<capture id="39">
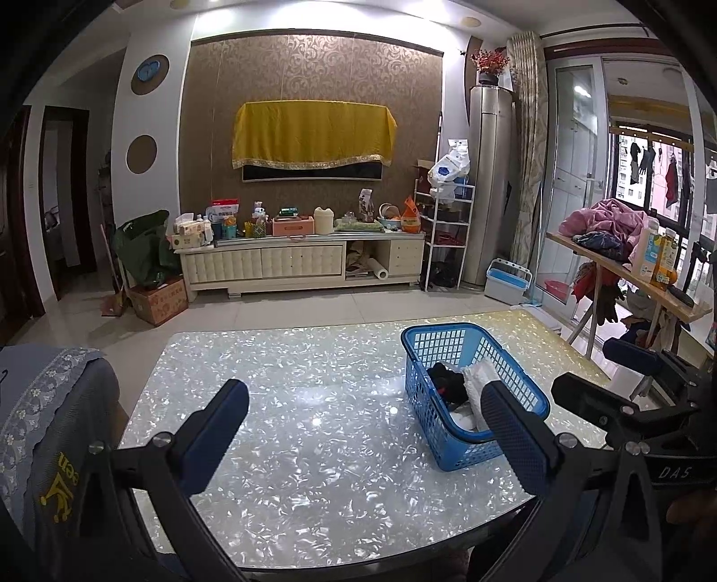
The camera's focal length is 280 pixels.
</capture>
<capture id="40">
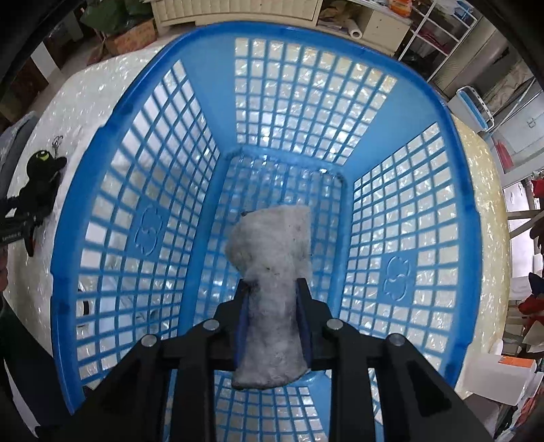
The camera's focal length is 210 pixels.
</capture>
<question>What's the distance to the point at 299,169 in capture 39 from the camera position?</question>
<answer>The camera is 175 centimeters from the point at 299,169 in capture 39.</answer>
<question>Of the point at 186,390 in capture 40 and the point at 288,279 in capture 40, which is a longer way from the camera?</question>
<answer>Farther: the point at 288,279 in capture 40</answer>
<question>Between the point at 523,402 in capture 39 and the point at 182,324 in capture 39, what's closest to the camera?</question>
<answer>The point at 523,402 in capture 39 is closest.</answer>
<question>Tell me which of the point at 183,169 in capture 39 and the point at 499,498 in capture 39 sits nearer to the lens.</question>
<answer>It's the point at 499,498 in capture 39.</answer>
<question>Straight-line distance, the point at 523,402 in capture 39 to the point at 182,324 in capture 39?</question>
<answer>Close to 169 centimeters.</answer>
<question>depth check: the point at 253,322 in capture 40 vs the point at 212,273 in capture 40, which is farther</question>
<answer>The point at 212,273 in capture 40 is further away.</answer>
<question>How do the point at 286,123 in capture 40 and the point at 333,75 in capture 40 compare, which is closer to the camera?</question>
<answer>Closer: the point at 333,75 in capture 40</answer>
